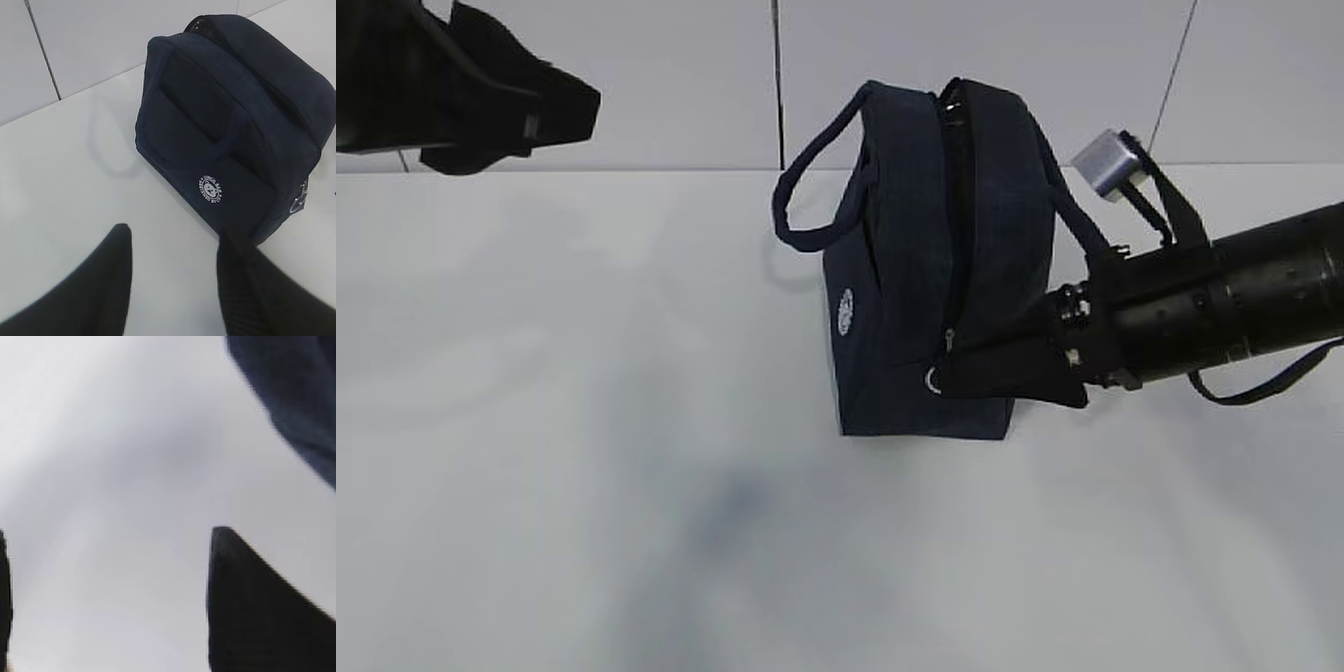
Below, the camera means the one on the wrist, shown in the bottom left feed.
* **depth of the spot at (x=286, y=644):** 0.080 meters.
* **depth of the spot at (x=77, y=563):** 0.328 meters.
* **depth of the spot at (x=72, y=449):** 0.366 meters.
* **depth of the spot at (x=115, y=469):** 0.341 meters.
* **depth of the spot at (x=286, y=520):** 0.277 meters.
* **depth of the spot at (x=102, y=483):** 0.342 meters.
